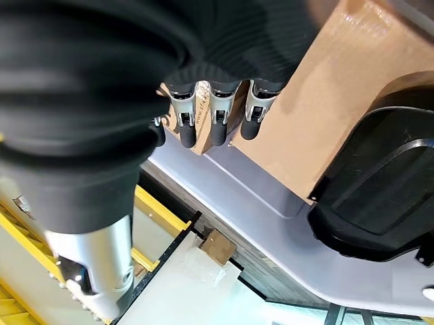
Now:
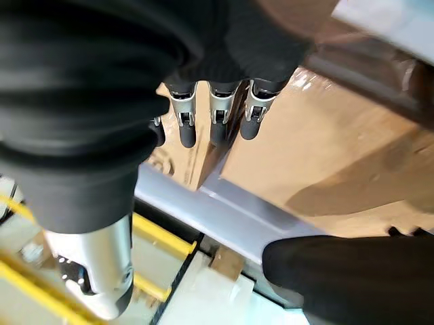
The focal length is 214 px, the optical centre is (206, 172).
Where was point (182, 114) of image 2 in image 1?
on the gripper
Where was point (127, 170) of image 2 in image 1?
on the gripper
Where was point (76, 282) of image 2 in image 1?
on the gripper
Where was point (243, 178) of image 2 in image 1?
[256, 149]
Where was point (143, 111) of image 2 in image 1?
on the gripper
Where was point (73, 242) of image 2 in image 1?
on the gripper
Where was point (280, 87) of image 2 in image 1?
on the gripper
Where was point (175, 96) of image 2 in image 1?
on the gripper
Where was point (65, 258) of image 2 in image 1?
on the gripper
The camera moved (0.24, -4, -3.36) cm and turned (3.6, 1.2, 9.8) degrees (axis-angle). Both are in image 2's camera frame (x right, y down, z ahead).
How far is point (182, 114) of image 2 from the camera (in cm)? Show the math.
Match in image 1: it moves with the camera, so can't triangulate
Estimated depth ~ 14.4 cm
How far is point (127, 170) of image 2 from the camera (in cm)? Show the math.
Match in image 1: it moves with the camera, so can't triangulate
Estimated depth ~ 6.0 cm
